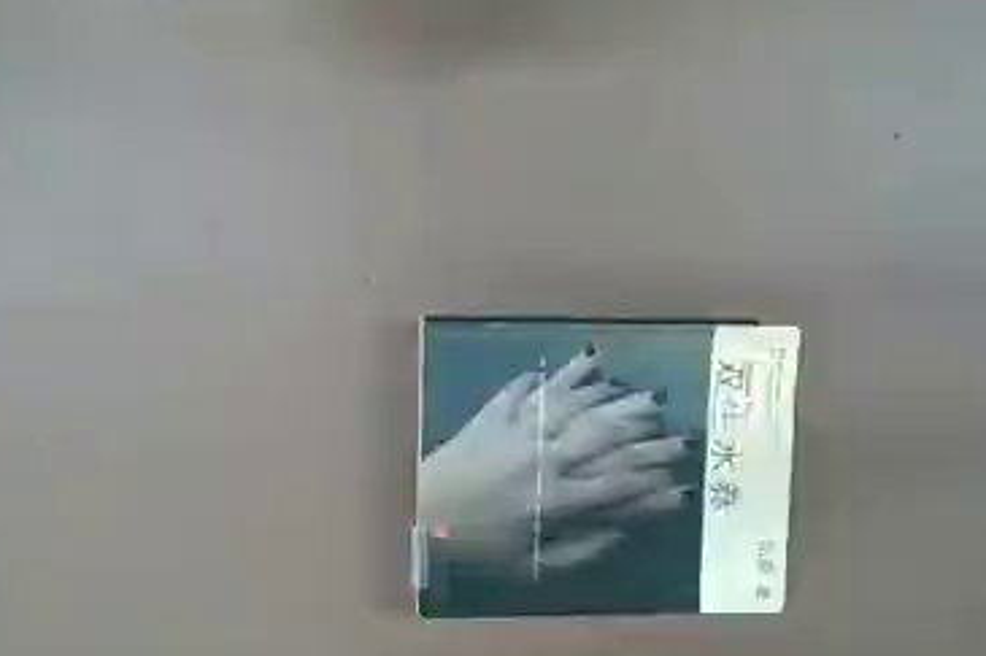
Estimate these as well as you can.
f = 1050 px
(1) The book located at (606, 462): how wide (cm)? Number only.
Solution: 20.9
(2) Depth estimate for the book located at (606, 462), please. Give it in cm. Number only.
Solution: 58.0
